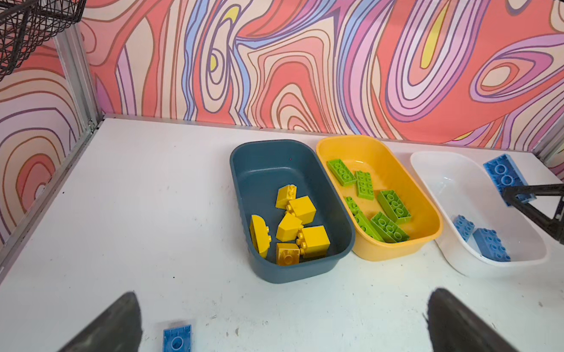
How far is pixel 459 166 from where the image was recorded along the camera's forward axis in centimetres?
63.3

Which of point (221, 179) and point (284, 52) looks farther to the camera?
point (284, 52)

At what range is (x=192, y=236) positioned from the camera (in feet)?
1.534

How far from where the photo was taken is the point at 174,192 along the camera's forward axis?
0.518 metres

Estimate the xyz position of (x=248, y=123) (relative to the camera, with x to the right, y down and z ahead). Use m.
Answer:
(-0.084, -0.126, 0.710)

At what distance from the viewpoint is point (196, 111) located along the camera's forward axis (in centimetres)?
67.8

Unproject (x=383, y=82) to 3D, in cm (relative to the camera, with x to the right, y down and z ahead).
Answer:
(24.3, -21.1, 66.9)

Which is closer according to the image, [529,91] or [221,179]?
[221,179]

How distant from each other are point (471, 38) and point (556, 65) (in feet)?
0.799

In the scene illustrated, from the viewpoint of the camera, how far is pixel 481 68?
66.5 centimetres

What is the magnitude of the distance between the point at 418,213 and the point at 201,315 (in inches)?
15.49

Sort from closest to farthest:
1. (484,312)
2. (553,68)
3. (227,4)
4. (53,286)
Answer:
(53,286), (484,312), (227,4), (553,68)

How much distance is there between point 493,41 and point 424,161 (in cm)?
30.4

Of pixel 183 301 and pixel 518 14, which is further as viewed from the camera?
pixel 518 14

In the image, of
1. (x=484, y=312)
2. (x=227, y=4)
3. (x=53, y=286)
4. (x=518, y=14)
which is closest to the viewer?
(x=53, y=286)

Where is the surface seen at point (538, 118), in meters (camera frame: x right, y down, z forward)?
(0.691, -0.147, 0.767)

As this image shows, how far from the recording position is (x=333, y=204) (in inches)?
19.14

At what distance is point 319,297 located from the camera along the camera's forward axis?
17.12 inches

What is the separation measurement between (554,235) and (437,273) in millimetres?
181

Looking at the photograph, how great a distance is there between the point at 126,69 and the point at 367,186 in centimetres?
56.1

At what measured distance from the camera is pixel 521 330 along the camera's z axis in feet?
1.480

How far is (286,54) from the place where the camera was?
608 millimetres

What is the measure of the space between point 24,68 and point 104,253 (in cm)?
31.5
